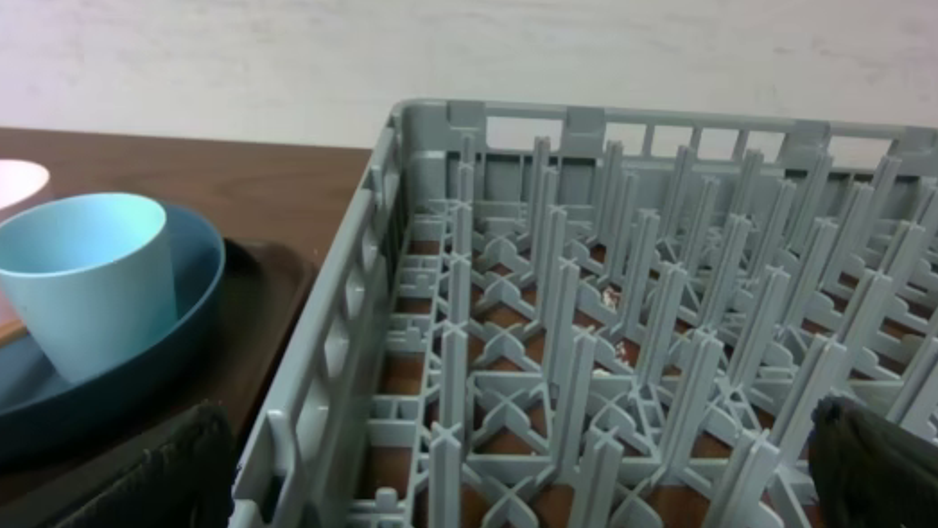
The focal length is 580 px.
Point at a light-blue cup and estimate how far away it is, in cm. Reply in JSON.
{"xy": [70, 293], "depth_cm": 26.1}
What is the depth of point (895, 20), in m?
0.541
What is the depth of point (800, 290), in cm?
29.9
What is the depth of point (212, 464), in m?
0.089
